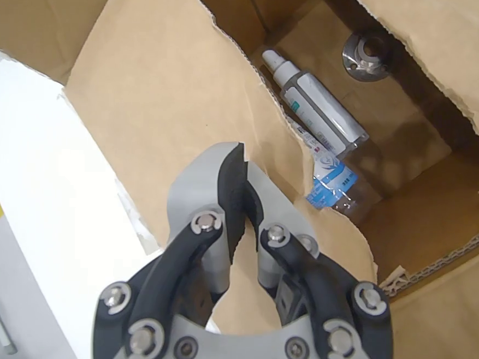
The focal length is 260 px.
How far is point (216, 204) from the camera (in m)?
0.095
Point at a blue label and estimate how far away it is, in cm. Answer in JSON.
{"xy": [332, 185], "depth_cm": 22.6}
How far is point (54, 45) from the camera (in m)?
0.170
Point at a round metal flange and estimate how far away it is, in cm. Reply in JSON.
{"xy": [365, 58], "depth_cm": 26.7}
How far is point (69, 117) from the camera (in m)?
0.399
